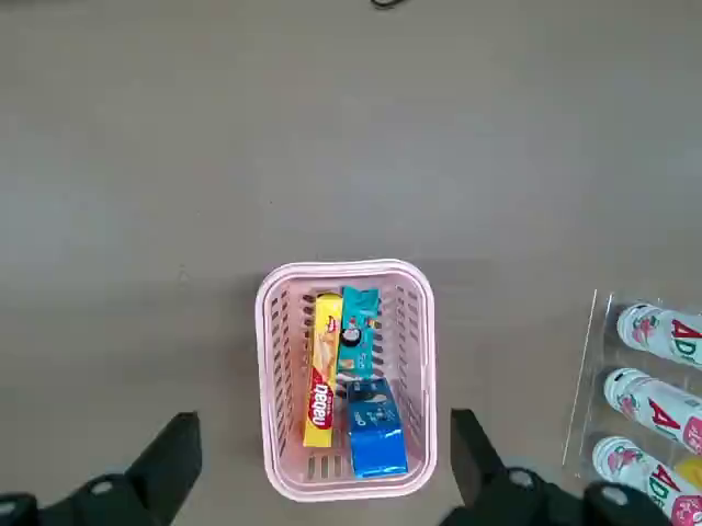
Input: Where along the depth axis is the yellow packet @ (324, 373), counting from the camera (inches)? Tell me briefly.
Output: 21.0 inches or so.
Input: Please identify which of the blue packet @ (377, 429) and the white bottles @ (656, 408) is nearest the camera. Answer in a sentence.
Output: Pretty sure it's the blue packet.
Input: Tell me the distance from the camera to the spot at (36, 254). Answer in inches. Tell me briefly.
Output: 23.5 inches or so.
Input: Assess if the teal packet @ (359, 328) is at a larger distance from the camera than the pink basket @ (270, 384). Write 1 for yes and 0 for no.
Output: 1
Input: What's the distance to the spot at (89, 318) from the camera position (inches)? Tell me briefly.
Output: Approximately 23.9 inches.
Input: In this picture, how far from the camera is the spot at (608, 86) (inches)? Tell me briefly.
Output: Roughly 24.3 inches.
Input: Determine whether the spot at (646, 311) is positioned at a distance of less than 60 inches from the camera. Write 1 for yes and 0 for no.
Output: 1
Input: Could you estimate how far the spot at (95, 236) is from the camera (inches)? Tell me briefly.
Output: Estimated at 23.6 inches.
